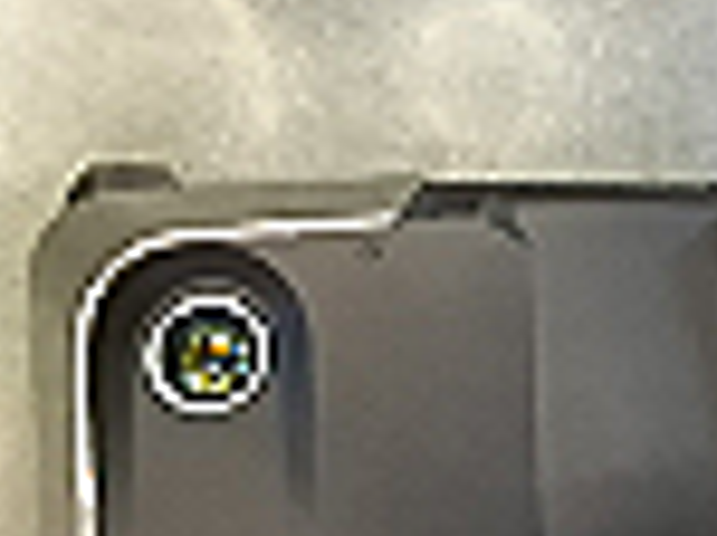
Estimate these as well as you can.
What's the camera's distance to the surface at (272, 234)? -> 0.439 m
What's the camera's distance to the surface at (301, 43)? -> 0.703 m
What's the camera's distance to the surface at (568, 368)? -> 0.529 m
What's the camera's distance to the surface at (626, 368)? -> 0.540 m
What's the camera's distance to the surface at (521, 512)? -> 0.476 m
